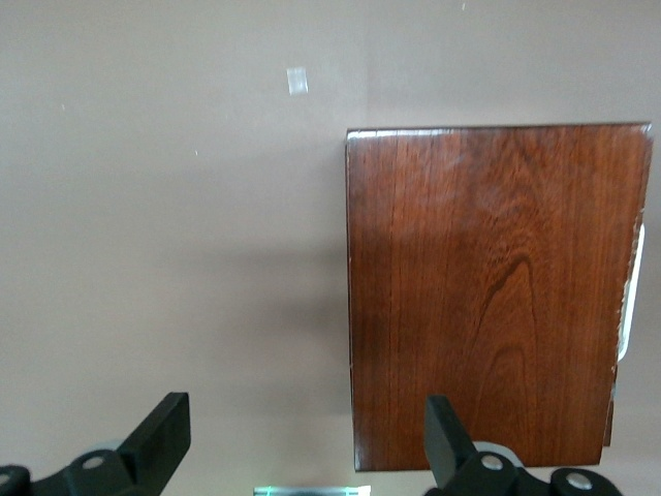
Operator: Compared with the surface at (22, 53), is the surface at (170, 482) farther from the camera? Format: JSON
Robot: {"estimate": true}
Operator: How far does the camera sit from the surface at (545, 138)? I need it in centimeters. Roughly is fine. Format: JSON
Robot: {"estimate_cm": 34}
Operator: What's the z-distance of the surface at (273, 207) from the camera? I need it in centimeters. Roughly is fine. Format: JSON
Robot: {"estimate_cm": 56}
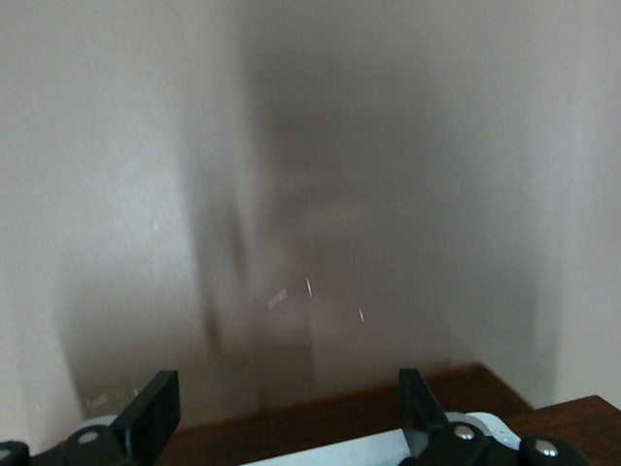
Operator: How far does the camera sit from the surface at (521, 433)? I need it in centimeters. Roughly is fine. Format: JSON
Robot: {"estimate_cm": 22}
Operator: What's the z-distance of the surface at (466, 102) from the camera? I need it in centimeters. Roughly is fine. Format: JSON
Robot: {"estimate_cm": 27}
